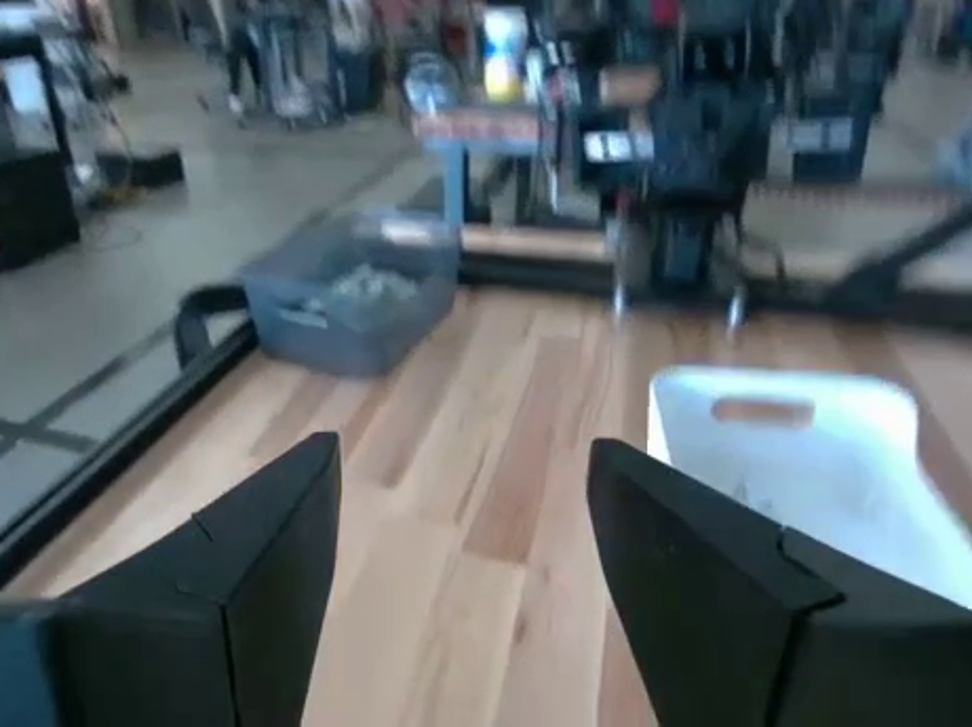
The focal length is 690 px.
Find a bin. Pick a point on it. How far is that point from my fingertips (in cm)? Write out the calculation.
Where the fingertips would meet: at (478, 474), depth ≈ 11.0 cm
Bin: at (348, 317), depth ≈ 54.5 cm
Forward = object depth - fingertip depth = 54.5 - 11.0 = 43.5 cm
Right of the fingertips ≈ -6.3 cm
Down from the fingertips ≈ -4.9 cm
Straight-line distance = sqrt(forward^2 + right^2 + down^2) = sqrt(43.5^2 + (-6.3)^2 + (-4.9)^2) = 44.2 cm
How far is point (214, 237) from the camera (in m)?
3.610
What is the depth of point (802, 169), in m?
0.460
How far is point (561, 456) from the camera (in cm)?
46.7
